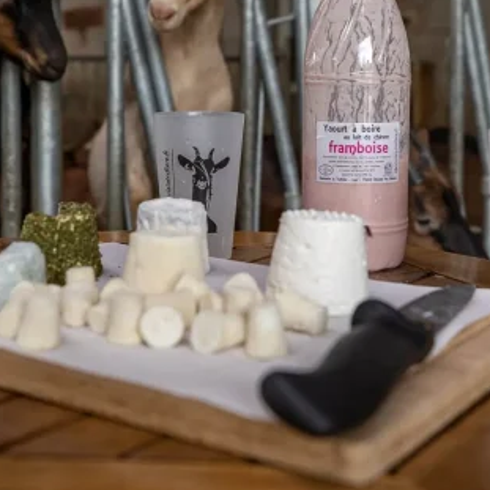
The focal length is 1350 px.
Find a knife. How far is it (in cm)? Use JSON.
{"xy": [363, 363], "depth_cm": 78.0}
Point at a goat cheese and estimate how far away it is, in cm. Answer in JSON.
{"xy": [320, 259], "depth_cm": 92.8}
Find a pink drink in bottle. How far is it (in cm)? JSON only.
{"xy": [360, 103], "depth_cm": 111.0}
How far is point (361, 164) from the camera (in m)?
1.098
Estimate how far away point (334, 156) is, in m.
1.104
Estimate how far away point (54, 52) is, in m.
1.671
